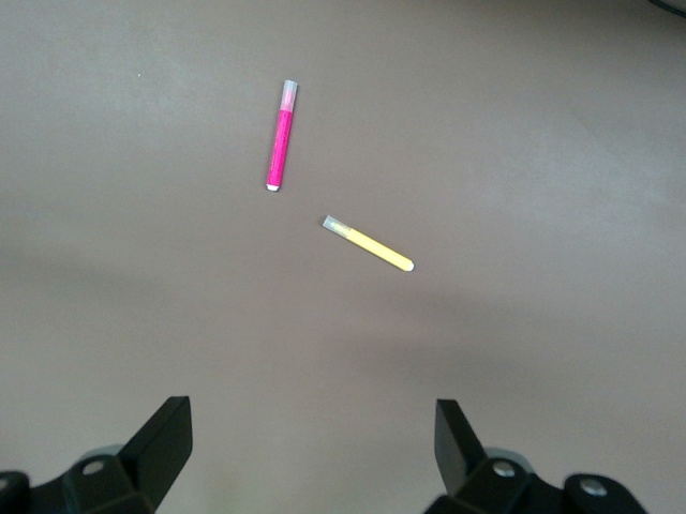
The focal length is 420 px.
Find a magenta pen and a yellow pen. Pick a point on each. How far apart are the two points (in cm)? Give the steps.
Magenta pen: pixel (284, 120), depth ≈ 50.8 cm
Yellow pen: pixel (332, 224), depth ≈ 54.1 cm
Gap in the image plane ≈ 13.8 cm
Depth gap = 54.1 − 50.8 = 3.3 cm
Straight-line distance = √(gap in the image plane² + depth gap²) = √(13.8² + 3.3²) = 14.2 cm
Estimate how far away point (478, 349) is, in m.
0.591
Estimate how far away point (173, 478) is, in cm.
13.3
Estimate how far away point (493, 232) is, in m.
0.558
